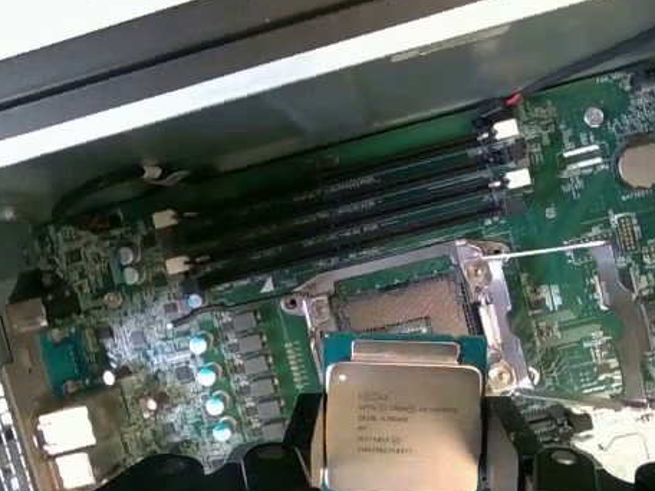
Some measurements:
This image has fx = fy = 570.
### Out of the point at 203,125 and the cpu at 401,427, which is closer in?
The cpu at 401,427.

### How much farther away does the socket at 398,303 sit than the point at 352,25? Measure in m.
0.147 meters.

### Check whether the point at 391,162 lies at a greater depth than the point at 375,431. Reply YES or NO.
YES.

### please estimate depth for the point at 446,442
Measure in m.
0.137 meters.

